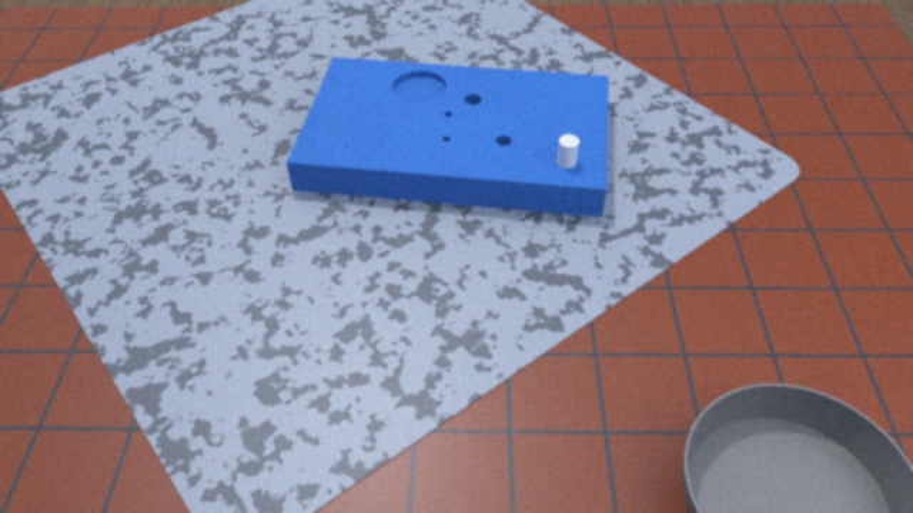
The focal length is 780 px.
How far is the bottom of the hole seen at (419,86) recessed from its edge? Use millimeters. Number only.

5

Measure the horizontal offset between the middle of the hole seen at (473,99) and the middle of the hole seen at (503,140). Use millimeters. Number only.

45

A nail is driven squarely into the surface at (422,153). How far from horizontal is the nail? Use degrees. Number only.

90

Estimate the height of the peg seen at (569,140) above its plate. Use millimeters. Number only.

15

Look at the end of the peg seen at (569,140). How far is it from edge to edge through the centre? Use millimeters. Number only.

11

